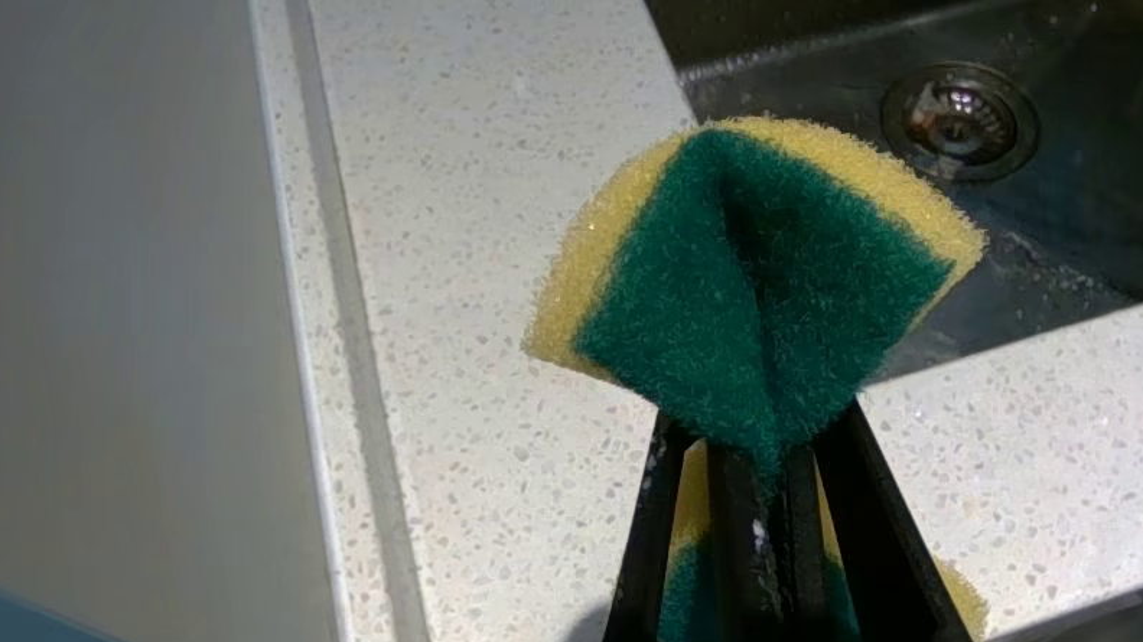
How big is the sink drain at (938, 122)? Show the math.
True size ≈ 11.6 cm
Edge pixels: (882, 122), (1036, 122)
Size in the image = 1036 − 882 = 154 px
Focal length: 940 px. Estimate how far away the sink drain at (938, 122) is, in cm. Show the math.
Distance = focal length × true size / size in the image = 940 × 11.6 / 154 = 70.8 cm
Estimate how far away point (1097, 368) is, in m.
0.353
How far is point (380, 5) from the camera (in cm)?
45.7
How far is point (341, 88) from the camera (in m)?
0.430
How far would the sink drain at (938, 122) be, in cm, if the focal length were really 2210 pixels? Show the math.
Distance = focal length × true size / size in the image = 2210 × 11.6 / 154 = 166.5 cm
